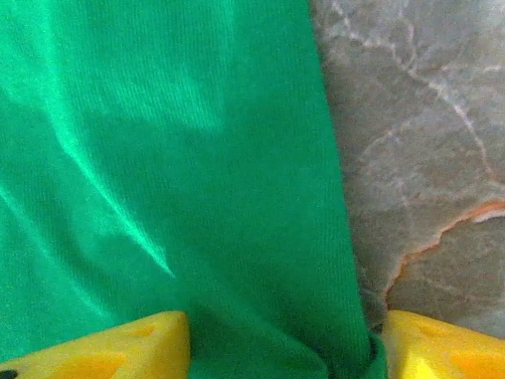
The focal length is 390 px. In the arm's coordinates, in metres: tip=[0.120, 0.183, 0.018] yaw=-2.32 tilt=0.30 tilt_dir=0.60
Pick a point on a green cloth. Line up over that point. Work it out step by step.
Green cloth: at (151, 170)
Spot straight below the gripper: (285, 328)
Offset right in the image ≈ -0.031 m
Offset up in the image ≈ 0.037 m
Image right, in the arm's axes = (cos(yaw), sin(yaw)) = (cos(-2.32), sin(-2.32)) = (-0.681, -0.732)
Image up, in the arm's axes = (-sin(yaw), cos(yaw)) = (0.732, -0.681)
Move = offset right · image right + offset up · image up = -0.031 · (-0.681, -0.732) + 0.037 · (0.732, -0.681) = (0.048, -0.003) m
New position = tip + move = (0.120, 0.183) + (0.048, -0.003) = (0.168, 0.180) m
Length of the move = √(0.048² + (-0.003)²) = 0.048 m
Lined up already (within 0.02 m)? 0.048 ≥ 0.02, so no
